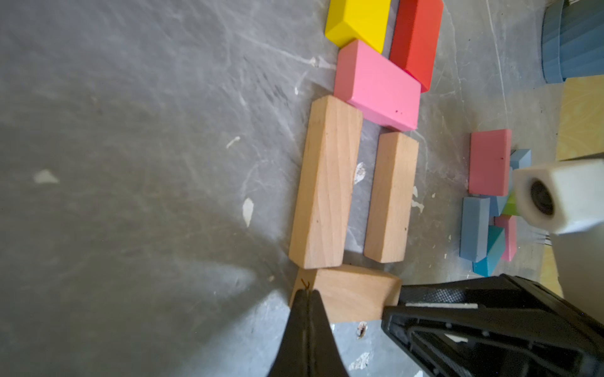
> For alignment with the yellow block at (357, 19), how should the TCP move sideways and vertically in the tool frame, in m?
right 0.026 m, up 0.108 m
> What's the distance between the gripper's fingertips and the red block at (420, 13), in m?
about 0.171 m
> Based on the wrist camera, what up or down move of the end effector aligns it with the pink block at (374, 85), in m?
up 0.080 m
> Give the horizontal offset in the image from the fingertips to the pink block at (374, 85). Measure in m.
right 0.037 m
